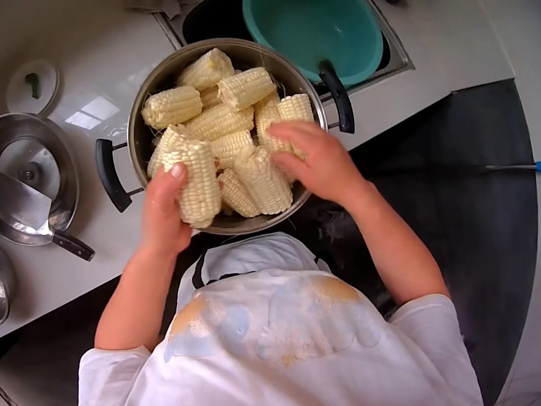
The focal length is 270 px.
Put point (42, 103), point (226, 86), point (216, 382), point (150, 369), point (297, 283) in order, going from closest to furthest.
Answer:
point (216, 382) < point (150, 369) < point (297, 283) < point (226, 86) < point (42, 103)

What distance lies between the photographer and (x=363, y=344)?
222mm

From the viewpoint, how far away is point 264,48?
37.6 cm

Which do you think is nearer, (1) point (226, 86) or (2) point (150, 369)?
(2) point (150, 369)

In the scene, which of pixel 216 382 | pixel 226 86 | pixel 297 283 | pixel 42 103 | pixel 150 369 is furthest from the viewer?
pixel 42 103

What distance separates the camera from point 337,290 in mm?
288

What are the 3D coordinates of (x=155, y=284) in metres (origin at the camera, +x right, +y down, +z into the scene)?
(-0.138, 0.100, 0.298)

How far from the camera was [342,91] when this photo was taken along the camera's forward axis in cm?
39.4

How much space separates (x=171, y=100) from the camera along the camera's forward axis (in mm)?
360

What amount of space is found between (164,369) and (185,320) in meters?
0.062

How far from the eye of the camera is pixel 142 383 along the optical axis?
0.214 meters

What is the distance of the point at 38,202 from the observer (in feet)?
1.279

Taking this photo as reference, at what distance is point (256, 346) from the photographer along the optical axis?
0.775 feet

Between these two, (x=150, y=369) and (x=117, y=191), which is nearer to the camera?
(x=150, y=369)

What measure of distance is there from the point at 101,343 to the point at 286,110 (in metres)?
0.437

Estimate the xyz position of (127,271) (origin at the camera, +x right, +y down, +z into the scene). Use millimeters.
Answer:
(-168, 83, 284)

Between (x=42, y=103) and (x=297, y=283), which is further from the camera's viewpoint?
(x=42, y=103)

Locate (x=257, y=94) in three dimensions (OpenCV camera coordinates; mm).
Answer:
(-14, -164, 390)

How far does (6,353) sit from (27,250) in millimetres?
1997

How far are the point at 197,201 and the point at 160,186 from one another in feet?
0.149

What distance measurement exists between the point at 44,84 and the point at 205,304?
0.576 metres

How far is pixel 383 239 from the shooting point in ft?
1.078

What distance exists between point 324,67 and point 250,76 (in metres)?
0.434
